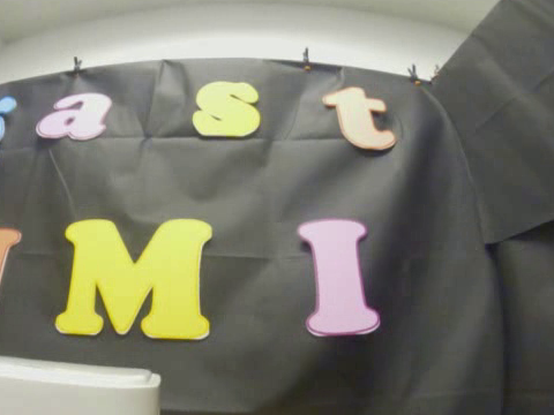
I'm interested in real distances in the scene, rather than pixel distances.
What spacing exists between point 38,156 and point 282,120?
2.327ft

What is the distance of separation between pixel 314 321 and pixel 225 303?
7.79 inches

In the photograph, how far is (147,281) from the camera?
76.1cm

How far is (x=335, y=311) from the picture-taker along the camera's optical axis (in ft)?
2.48

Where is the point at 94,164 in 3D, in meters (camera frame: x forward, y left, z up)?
(0.907, 0.479, 0.157)

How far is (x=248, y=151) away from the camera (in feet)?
3.23

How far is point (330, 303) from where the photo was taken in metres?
0.77

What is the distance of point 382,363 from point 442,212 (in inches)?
17.65

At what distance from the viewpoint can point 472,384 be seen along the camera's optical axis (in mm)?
687

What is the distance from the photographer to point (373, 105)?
1067mm

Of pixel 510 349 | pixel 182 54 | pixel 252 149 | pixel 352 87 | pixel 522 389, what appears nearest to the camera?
pixel 522 389

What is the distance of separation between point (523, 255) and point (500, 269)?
0.09 meters

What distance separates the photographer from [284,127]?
1.04m

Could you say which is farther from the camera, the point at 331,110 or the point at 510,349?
the point at 331,110

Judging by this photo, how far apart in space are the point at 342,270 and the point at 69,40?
6.530 feet

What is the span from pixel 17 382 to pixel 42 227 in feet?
2.44

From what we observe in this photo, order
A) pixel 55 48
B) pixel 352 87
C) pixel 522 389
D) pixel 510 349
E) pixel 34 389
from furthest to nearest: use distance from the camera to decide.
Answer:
pixel 55 48 → pixel 352 87 → pixel 510 349 → pixel 522 389 → pixel 34 389

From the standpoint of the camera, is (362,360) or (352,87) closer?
(362,360)

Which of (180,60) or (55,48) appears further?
(55,48)

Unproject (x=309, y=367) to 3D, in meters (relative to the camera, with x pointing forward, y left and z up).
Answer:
(0.695, -0.078, -0.369)

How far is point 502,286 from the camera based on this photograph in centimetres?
76.2

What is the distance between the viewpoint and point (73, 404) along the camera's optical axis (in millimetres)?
188

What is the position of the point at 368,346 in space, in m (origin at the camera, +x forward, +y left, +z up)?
(0.732, -0.211, -0.328)
